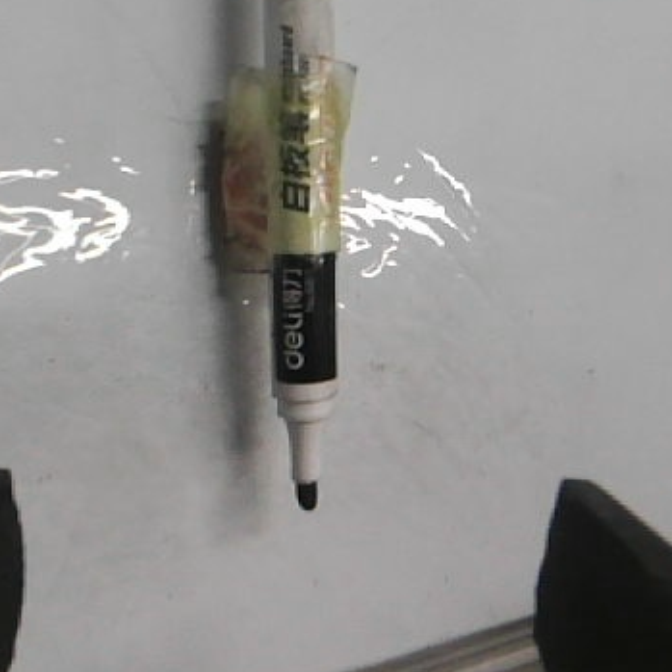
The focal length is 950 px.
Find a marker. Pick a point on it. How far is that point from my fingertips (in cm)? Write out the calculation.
Where the fingertips would meet: at (286, 541), depth: about 11.6 cm
Marker: at (303, 195), depth: about 19.9 cm
Forward = object depth - fingertip depth = 19.9 - 11.6 = 8.3 cm
Right of the fingertips: about 0.3 cm
Down from the fingertips: about -4.9 cm
Total distance = sqrt(forward^2 + right^2 + down^2) = sqrt(8.3^2 + 0.3^2 + (-4.9)^2) = 9.6 cm
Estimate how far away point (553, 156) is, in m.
0.260
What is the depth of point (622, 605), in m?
0.093
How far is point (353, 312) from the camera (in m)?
0.234
